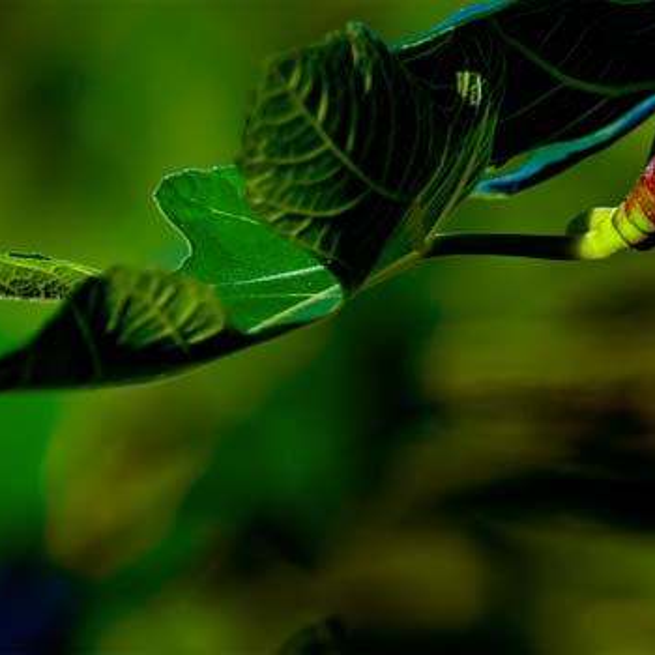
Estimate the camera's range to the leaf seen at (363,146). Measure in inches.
11.3

